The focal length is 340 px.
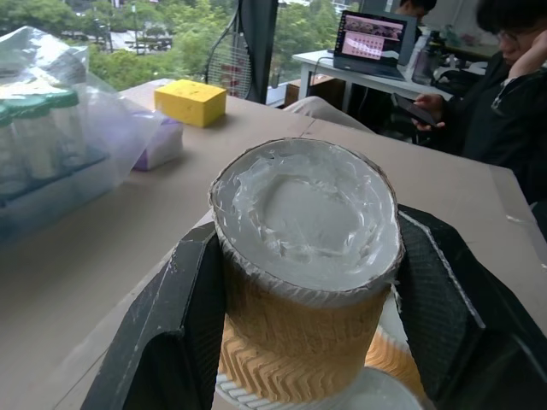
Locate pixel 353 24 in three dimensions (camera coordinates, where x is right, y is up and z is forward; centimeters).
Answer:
(30.4, 70.4, 129.6)

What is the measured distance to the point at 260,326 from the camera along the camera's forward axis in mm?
85

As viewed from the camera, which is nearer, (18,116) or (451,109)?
(18,116)

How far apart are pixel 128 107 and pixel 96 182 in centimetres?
9.3

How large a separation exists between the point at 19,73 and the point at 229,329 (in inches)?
13.85

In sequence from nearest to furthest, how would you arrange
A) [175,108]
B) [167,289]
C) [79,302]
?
[167,289] → [79,302] → [175,108]

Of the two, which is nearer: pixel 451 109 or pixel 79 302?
pixel 79 302

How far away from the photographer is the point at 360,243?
83mm

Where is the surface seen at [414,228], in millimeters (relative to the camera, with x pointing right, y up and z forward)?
(34, -5, 84)

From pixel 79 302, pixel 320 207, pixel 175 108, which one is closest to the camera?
pixel 320 207

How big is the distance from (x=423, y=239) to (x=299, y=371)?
0.161 ft

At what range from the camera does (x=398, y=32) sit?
4.259ft

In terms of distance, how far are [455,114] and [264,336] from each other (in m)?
0.96

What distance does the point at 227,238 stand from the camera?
0.08m

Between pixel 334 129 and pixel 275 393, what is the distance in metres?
0.62

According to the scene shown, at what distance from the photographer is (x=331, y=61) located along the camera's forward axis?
1289 mm

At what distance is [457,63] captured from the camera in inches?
47.36

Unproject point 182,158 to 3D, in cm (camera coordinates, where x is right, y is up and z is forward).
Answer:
(-13.0, 6.8, 47.9)

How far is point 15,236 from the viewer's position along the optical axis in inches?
11.82

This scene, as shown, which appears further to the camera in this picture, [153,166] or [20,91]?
[153,166]

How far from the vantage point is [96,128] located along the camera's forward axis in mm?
355

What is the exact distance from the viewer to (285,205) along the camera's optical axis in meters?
0.09

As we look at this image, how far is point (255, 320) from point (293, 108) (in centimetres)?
93.0
